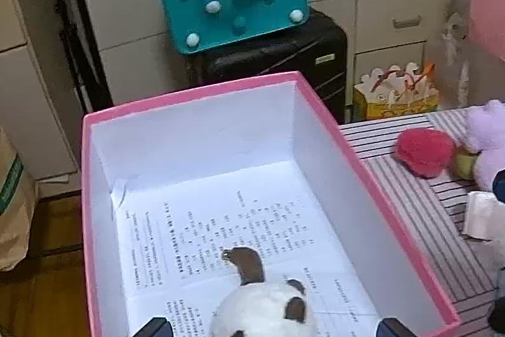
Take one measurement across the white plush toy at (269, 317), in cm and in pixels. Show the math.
True size ≈ 6.7 cm
Opposite edges: (212, 320), (313, 315)
Size in the image = √((313 − 212)² + (320 − 315)²) = 101 px
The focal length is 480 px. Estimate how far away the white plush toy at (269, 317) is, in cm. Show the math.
Distance from the camera = focal length × true size ÷ size in the image = 480 × 6.7 ÷ 101 = 31.8 cm
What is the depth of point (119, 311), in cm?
34.7
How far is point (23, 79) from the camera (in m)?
1.108
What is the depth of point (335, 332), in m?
0.365
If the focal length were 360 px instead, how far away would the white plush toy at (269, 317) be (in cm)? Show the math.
Distance from the camera = focal length × true size ÷ size in the image = 360 × 6.7 ÷ 101 = 23.9 cm
